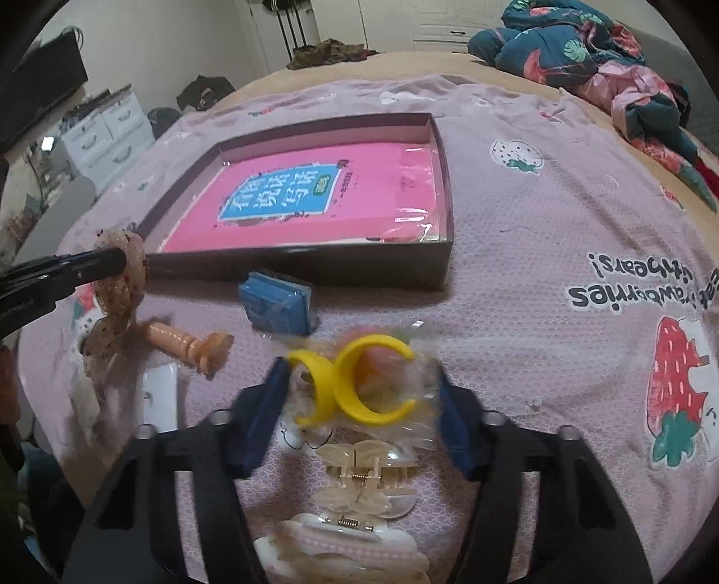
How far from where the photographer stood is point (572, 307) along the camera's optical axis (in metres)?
0.14

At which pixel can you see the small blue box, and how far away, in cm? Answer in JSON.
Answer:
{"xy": [277, 306], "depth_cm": 14.9}

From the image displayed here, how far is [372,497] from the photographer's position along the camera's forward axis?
0.286 ft

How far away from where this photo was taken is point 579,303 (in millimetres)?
136

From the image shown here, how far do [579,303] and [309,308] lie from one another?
17.7 cm

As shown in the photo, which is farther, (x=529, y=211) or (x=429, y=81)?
(x=429, y=81)

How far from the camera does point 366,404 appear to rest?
0.359 ft

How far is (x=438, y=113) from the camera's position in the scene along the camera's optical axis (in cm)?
32.7

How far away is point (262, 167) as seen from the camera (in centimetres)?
30.9

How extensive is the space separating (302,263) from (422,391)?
0.10m

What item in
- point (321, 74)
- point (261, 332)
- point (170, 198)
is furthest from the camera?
point (321, 74)

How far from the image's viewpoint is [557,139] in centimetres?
25.0

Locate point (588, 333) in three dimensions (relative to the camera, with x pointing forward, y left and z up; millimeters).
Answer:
(123, -141, -23)

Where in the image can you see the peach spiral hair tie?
(189, 344)

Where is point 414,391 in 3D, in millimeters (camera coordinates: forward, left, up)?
(109, -24, -40)

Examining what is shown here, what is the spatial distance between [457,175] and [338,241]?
0.427 ft

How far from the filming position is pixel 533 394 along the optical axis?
11.4cm

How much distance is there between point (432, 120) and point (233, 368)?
11.97 inches

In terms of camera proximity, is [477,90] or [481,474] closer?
[481,474]
